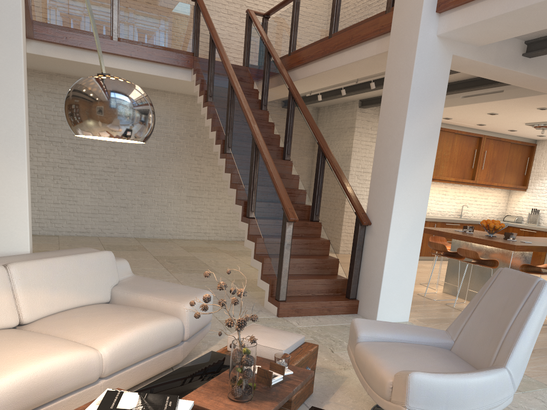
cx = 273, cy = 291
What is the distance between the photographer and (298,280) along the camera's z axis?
5167mm

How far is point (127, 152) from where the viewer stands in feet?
29.5

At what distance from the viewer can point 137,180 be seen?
9172 millimetres

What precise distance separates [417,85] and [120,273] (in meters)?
3.28

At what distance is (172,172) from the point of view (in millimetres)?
9411

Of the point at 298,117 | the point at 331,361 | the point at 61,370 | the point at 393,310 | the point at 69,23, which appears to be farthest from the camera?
the point at 69,23

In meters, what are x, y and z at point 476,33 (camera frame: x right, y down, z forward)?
(1.85, -2.37, 4.26)

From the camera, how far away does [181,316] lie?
332 cm

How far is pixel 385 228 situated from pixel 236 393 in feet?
10.5

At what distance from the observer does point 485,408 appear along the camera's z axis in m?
2.46

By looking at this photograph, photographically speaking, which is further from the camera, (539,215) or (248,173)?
(539,215)

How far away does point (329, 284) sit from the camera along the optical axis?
5358 mm

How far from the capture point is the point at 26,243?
3.43m

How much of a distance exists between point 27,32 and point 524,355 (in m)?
7.28

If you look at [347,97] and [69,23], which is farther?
[347,97]

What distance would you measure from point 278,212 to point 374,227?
1045 mm

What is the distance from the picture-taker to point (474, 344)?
291 centimetres

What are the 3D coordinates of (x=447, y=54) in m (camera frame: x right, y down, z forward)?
(1.69, -2.31, 4.53)

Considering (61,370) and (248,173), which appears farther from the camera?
(248,173)

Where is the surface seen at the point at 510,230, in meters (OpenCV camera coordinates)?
(5.41, -1.40, 10.64)

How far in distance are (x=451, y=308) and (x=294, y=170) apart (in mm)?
5700

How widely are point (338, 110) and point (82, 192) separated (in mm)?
5369

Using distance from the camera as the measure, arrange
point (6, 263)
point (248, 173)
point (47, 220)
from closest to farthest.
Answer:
point (6, 263) < point (248, 173) < point (47, 220)
